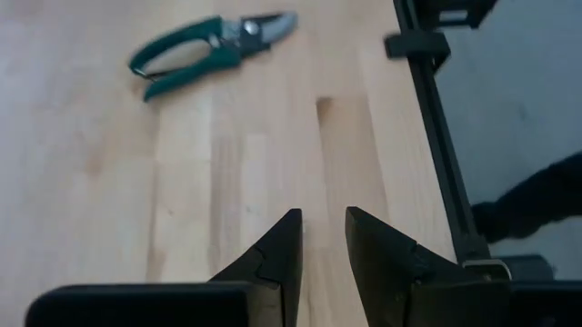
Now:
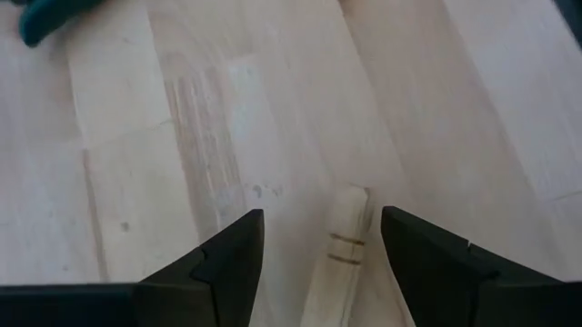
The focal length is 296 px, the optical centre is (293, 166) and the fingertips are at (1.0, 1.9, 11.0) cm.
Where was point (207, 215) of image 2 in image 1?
[217, 218]
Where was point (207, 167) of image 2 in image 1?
[223, 190]
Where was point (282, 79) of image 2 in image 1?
[276, 152]
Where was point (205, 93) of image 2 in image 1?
[233, 149]
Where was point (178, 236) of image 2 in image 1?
[199, 226]
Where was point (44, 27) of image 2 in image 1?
[153, 93]
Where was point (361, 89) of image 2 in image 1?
[317, 167]
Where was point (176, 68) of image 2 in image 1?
[220, 131]
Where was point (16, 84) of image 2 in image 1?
[129, 119]
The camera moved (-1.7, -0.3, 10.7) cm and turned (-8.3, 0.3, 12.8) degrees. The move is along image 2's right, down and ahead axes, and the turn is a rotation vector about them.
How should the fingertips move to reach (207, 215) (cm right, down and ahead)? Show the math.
Same point in image 1: (217, 218)
Lens distortion: small
With the camera's turn undone = (217, 218) rotated by (8.3, -0.3, -12.8) degrees = (225, 190)
Parallax in y = 190 - 215 = -25 px
Pixels from centre = 190 - 166 = 24 px
Depth = (focal length × move down - pixels from centre × move ahead) / parallax = (296 × (-0.3) - 24 × 10.7) / (-25) = (-88.8 - 256.8) / (-25) = -345.6 / (-25) = 13.8 cm
Right of the camera = (x - centre x) × depth / focal length = (207 - 293) × 13.8 / 296 = -4.0 cm
Down from the camera = (y - centre y) × depth / focal length = (215 - 166) × 13.8 / 296 = 2.3 cm
Offset = (right, down, depth) - fingertips = (-4.0, 2.3, 13.8) - (1.0, 1.9, 11.0) = (-5.0, 0.4, 2.8) cm
If I closed now, would that point be between the fingertips? no
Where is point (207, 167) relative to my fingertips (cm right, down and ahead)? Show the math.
Same point in image 1: (223, 190)
Lens distortion: small, but the parallax is too slight for a reliable depth
Depth by eye ≈ 13.6 cm
Right of the camera = (x - centre x) × depth / focal length = (207 - 293) × 13.6 / 296 = -4.0 cm
Down from the camera = (y - centre y) × depth / focal length = (167 - 166) × 13.6 / 296 = 0.0 cm
Offset = (right, down, depth) - fingertips = (-4.0, 0.0, 13.6) - (1.0, 1.9, 11.0) = (-5.0, -1.9, 2.6) cm
If I closed now, would that point be between the fingertips? no
